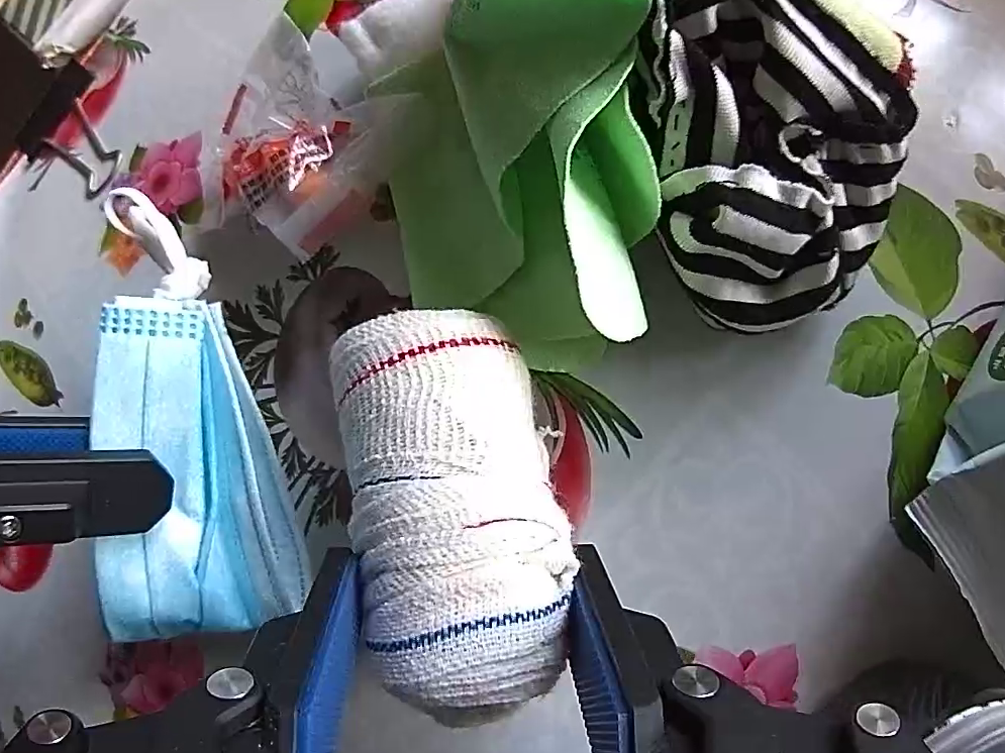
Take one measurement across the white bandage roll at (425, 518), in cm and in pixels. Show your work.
True span ≈ 4.0 cm
Edges: (349, 528), (557, 501)
Apparent span = sqrt((557 - 349)^2 + (528 - 501)^2) = 210 px
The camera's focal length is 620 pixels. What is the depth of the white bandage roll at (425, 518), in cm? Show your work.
Distance from the camera = focal length * true span / apparent span = 620 * 4.0 / 210 = 11.8 cm
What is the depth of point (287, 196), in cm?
14.5
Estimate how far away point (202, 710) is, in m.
0.072
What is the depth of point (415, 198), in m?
0.153
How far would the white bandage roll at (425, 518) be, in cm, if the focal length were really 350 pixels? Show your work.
Distance from the camera = focal length * true span / apparent span = 350 * 4.0 / 210 = 6.7 cm
